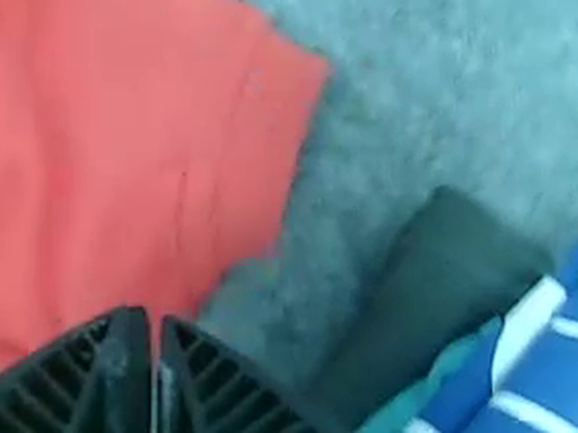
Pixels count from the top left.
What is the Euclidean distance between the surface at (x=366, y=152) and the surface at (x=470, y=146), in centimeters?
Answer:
roughly 3.7 cm
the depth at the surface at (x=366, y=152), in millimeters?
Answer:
I'd say 265 mm.
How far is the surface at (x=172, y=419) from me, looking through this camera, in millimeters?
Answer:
Roughly 120 mm from the viewpoint.
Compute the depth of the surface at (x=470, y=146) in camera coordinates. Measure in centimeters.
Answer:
Somewhere near 28.2 cm.
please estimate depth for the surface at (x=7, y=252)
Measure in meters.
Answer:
Around 0.196 m.
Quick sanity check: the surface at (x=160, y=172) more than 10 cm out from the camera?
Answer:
Yep
